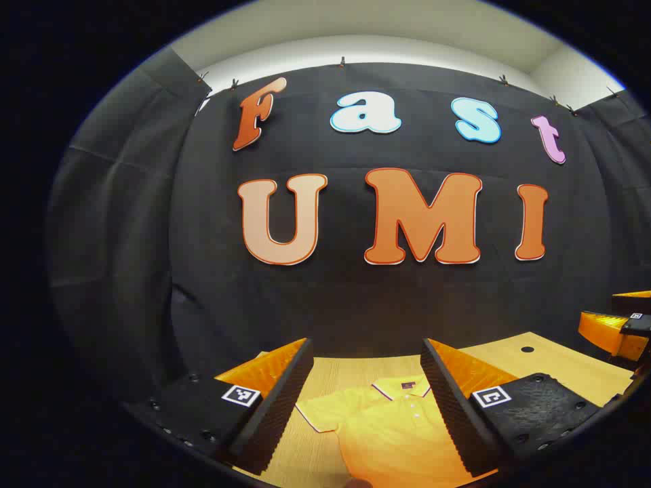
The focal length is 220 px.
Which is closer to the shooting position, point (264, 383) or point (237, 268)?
point (264, 383)

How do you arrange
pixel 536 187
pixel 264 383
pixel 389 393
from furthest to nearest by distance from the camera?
pixel 536 187, pixel 389 393, pixel 264 383

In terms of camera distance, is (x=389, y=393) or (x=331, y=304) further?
(x=331, y=304)

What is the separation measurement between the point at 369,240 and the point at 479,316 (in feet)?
1.61

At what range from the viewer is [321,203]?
26.35 inches

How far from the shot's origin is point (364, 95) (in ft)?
2.17

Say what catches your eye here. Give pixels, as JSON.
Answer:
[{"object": "wooden table", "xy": [544, 362]}, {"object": "yellow shirt", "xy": [388, 427]}]

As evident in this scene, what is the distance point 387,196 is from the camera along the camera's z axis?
24.29 inches

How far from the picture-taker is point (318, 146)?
68.2 centimetres

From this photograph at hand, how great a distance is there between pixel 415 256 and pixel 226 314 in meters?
0.69

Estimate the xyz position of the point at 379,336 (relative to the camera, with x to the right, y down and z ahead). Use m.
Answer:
(0.167, 0.350, 0.643)

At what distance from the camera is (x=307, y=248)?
67.6 cm

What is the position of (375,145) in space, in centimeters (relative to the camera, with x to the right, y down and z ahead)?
(15.2, -37.7, 64.4)

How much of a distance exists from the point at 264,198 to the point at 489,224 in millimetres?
757

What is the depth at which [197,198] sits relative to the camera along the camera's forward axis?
2.338ft

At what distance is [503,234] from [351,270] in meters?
0.53

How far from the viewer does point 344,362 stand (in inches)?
24.72

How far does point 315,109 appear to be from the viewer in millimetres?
696
